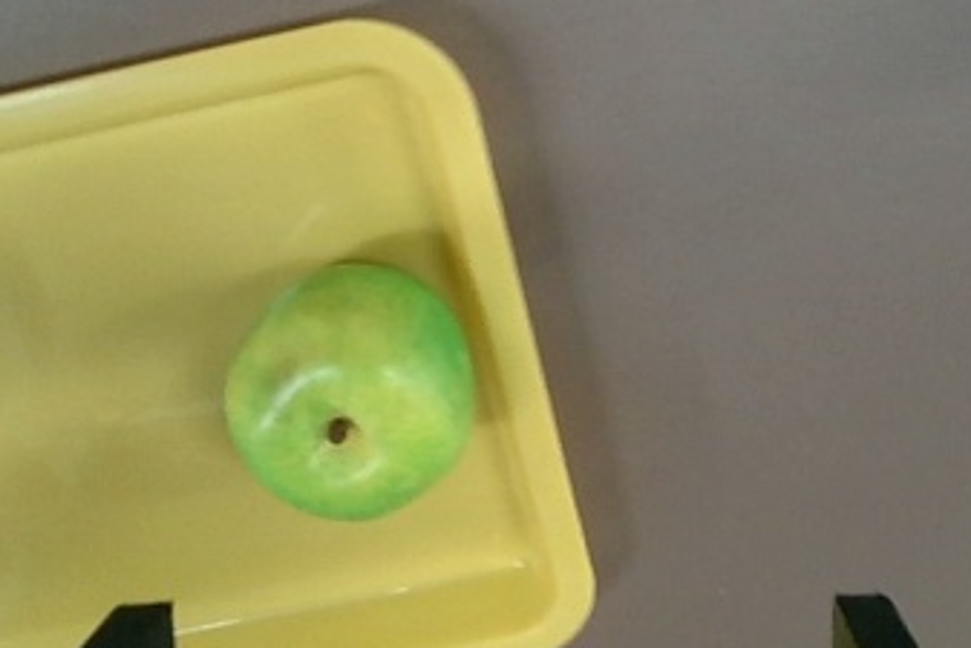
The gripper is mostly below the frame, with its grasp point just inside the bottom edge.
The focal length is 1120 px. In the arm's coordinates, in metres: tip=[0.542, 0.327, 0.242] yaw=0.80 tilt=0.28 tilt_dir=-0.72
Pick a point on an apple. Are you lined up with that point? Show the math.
Apple: at (352, 390)
Going straight down, the gripper lands at: (529, 121)
Offset right in the image ≈ -0.055 m
Offset up in the image ≈ -0.062 m
Image right, in the arm's axes = (cos(yaw), sin(yaw)) = (cos(0.80), sin(0.80)) = (0.697, 0.717)
Image up, in the arm's axes = (-sin(yaw), cos(yaw)) = (-0.717, 0.697)
Move = offset right × image right + offset up × image up = -0.055 × (0.697, 0.717) + (-0.062) × (-0.717, 0.697) = (0.006, -0.083) m
Goal = tip + move = (0.542, 0.327) + (0.006, -0.083) = (0.548, 0.244) m
Length of the move = √(0.006² + (-0.083)²) = 0.083 m
Lined up (within 0.02 m)? 0.083 ≥ 0.02, so no
